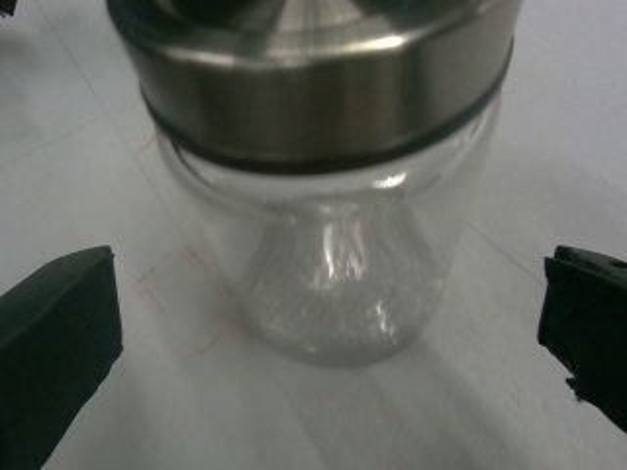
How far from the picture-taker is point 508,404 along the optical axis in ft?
0.420

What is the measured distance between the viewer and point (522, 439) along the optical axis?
123 millimetres

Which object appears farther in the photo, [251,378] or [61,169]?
[61,169]

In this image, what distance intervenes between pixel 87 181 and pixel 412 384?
17.3 centimetres

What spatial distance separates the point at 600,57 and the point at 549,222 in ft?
0.355

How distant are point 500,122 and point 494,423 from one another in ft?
0.425

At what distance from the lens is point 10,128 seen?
232 mm

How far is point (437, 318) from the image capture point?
14.5cm

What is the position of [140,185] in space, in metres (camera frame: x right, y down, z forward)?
(-0.082, -0.024, 0.197)

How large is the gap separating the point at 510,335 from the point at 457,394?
0.087 ft

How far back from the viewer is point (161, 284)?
0.164m

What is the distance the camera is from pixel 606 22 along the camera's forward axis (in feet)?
0.748

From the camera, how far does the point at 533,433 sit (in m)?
0.123

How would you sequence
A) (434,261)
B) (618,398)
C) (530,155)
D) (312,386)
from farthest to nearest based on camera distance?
1. (530,155)
2. (434,261)
3. (312,386)
4. (618,398)

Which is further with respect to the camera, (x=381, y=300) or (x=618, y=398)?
(x=381, y=300)

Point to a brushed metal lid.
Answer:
(314,83)

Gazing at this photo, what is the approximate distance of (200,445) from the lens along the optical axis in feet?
0.424

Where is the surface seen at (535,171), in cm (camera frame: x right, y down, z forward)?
(9.0, -2.6, 17.7)
